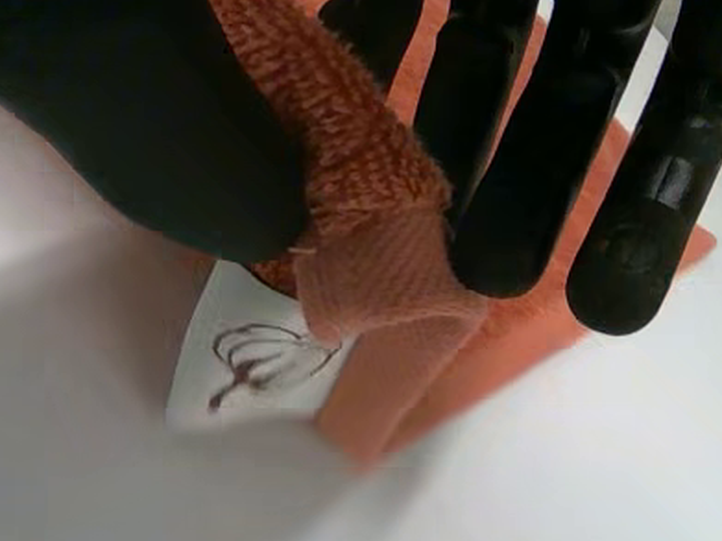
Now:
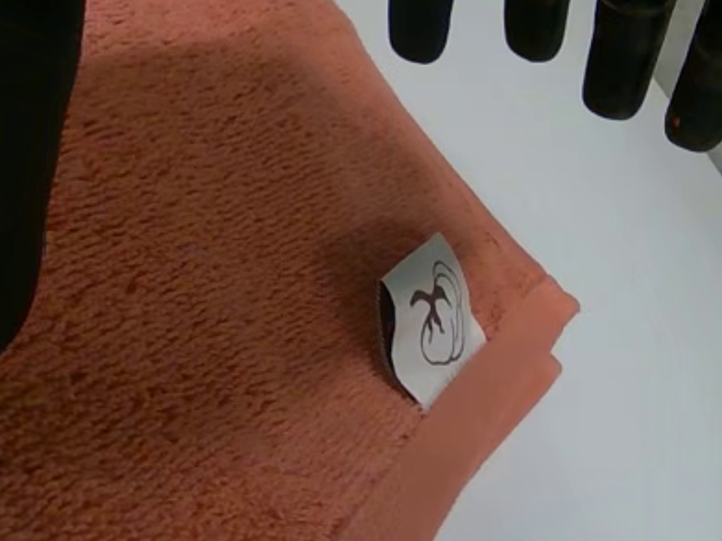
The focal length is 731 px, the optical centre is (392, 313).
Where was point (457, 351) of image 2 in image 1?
moved
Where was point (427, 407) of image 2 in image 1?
moved
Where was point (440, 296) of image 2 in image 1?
moved
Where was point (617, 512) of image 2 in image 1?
out of view
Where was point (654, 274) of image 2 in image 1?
out of view
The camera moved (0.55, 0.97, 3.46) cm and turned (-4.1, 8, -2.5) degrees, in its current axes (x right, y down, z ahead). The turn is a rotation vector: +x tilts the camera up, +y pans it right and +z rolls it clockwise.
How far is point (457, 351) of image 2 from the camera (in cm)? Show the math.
In image 1: it moved, so can't triangulate
Depth by eye ≈ 18.8 cm
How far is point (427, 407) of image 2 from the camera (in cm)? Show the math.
In image 1: it moved, so can't triangulate
Depth by eye ≈ 17.1 cm
